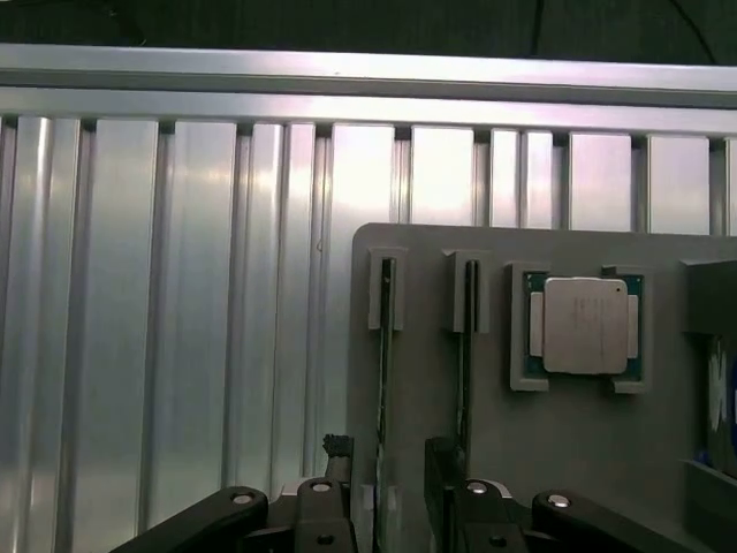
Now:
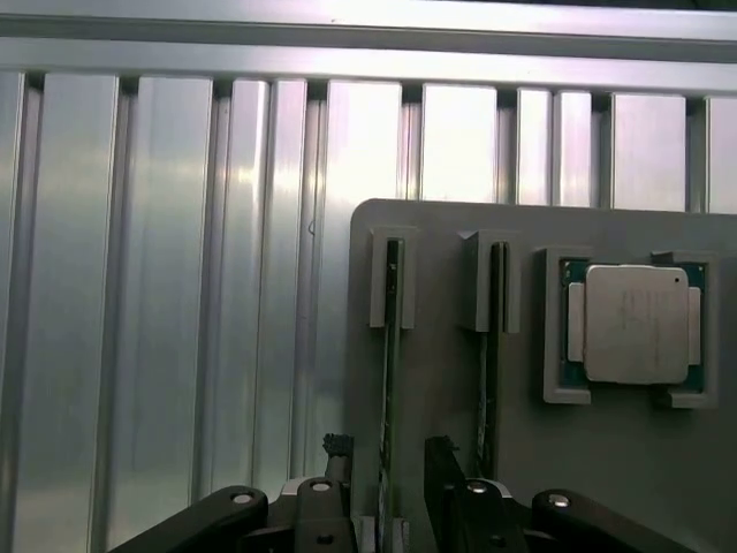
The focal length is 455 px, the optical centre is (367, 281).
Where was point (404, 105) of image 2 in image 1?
[396, 142]
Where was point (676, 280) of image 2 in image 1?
[618, 290]
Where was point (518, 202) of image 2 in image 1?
[491, 223]
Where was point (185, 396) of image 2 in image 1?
[215, 386]
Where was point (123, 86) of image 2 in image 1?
[161, 129]
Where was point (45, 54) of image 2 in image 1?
[98, 102]
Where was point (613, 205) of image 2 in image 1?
[570, 226]
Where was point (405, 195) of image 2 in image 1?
[398, 217]
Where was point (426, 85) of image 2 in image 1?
[414, 127]
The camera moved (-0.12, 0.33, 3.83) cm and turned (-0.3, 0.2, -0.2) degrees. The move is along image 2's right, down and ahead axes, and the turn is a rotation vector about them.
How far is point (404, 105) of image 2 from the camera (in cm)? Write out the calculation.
Same point in image 1: (396, 142)
Lens distortion: small
Corrected for the turn = (396, 142) rotated by (0.3, -0.2, 0.2) degrees = (395, 140)
Parallax in y = 140 - 105 = 35 px
Pixels from centre = 140 - 281 = -141 px
Depth = (focal length * move down - pixels from centre * move ahead) / parallax = (455 * 0.33 - (-141) * 3.83) / 35 = (150.15 - (-540.03)) / 35 = 690.18 / 35 = 19.7 cm
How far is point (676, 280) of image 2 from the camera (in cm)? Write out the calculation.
Same point in image 1: (618, 290)
Lens distortion: small
Corrected for the turn = (618, 290) rotated by (0.3, -0.2, 0.2) degrees = (616, 288)
Parallax in x = 616 - 676 = -60 px
Pixels from centre = 616 - 367 = 249 px
Depth = (focal length * move right - pixels from centre * move ahead) / parallax = (455 * (-0.12) - 249 * 3.83) / (-60) = (-54.6 - 953.67) / (-60) = -1008.27 / (-60) = 16.8 cm
